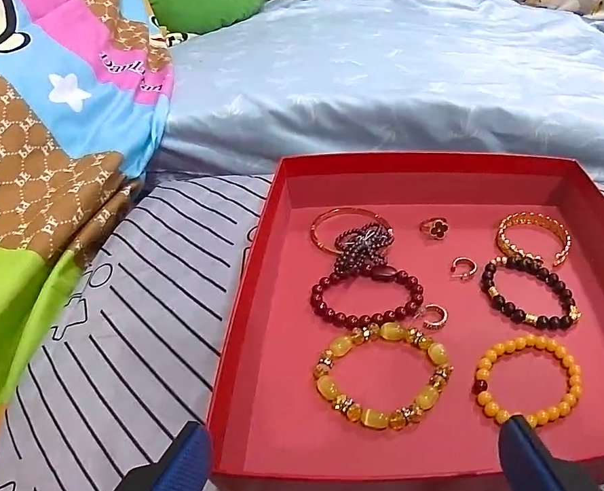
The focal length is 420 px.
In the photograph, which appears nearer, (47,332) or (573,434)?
(573,434)

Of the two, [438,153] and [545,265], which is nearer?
[545,265]

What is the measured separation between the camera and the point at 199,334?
0.259m

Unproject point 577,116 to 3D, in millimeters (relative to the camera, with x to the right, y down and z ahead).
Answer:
(308, -162, 389)

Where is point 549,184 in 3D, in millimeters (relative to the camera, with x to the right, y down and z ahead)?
(201, -57, 299)

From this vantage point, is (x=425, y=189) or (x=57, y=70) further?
(x=57, y=70)

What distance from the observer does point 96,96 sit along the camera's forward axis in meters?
0.453

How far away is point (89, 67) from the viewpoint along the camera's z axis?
46.8 centimetres

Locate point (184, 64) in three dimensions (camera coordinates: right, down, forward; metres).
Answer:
(-0.204, -0.312, 0.647)

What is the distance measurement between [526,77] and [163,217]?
48.9cm

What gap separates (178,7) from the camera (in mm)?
838

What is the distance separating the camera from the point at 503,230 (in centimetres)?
29.2

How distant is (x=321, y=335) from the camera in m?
0.244

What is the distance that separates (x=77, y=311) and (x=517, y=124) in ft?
1.512

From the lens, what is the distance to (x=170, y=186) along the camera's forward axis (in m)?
0.420

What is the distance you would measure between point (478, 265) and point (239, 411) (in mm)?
185

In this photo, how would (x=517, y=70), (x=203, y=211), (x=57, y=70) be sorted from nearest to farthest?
1. (x=203, y=211)
2. (x=57, y=70)
3. (x=517, y=70)

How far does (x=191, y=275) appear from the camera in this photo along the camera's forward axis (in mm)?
305

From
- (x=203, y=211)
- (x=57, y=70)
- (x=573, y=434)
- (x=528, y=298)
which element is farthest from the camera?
(x=57, y=70)

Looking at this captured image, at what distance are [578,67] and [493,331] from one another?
0.589 metres

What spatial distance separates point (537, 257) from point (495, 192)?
0.251ft

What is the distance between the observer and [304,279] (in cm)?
28.3

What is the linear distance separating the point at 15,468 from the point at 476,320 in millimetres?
311
